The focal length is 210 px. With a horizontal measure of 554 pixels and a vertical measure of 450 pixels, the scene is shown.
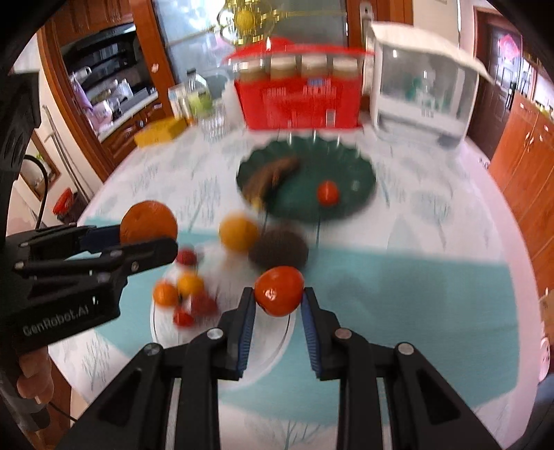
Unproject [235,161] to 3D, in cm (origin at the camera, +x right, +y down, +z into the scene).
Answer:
(-9.1, -16.4, 42.8)

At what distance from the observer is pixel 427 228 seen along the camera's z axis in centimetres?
27.7

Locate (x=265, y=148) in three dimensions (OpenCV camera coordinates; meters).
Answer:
(-0.026, -0.183, 0.405)

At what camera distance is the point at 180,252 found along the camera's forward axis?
27.3 cm

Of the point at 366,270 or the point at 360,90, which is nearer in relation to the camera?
the point at 366,270

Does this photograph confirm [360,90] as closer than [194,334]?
No

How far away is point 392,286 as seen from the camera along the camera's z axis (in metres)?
0.238

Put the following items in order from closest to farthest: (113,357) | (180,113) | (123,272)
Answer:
(123,272) < (113,357) < (180,113)

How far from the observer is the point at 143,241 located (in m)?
0.106

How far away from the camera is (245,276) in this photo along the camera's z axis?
0.274 meters

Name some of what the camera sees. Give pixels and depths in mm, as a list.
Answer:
- dark rough-skinned fruit (279, 249): 230 mm
- small red tomato (279, 290): 112 mm
- dark green leaf plate (350, 170): 355 mm
- yellow fruit (239, 232): 263 mm

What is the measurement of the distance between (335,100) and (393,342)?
0.470 meters

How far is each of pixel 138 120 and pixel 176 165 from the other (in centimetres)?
135.9

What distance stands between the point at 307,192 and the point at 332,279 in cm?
15.3

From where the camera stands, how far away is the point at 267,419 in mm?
167

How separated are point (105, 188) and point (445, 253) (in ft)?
2.738

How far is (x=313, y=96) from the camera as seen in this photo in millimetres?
387

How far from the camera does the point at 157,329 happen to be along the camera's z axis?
238 mm
